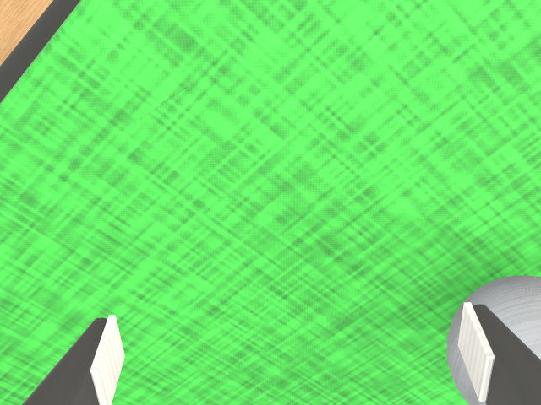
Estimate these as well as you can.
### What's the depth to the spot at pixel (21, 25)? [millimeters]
Somewhere near 1138 millimeters.

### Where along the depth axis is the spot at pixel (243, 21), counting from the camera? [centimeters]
Approximately 20.7 centimeters.

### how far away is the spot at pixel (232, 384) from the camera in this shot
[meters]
Somewhere near 0.324 meters.

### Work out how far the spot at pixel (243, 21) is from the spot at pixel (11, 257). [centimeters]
I get 14.8 centimeters.

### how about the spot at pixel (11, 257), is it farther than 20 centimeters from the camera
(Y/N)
Y

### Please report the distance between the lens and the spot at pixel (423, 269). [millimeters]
278 millimeters, roughly.

